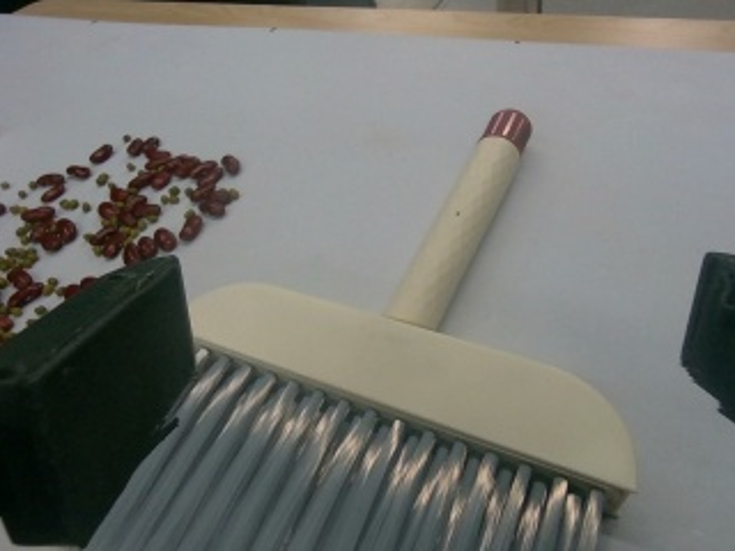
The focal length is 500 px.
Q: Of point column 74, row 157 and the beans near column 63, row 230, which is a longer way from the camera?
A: Point column 74, row 157.
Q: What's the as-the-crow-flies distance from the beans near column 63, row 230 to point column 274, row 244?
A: 116 millimetres.
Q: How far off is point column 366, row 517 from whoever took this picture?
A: 145 millimetres.
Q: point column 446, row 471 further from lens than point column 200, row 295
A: No.
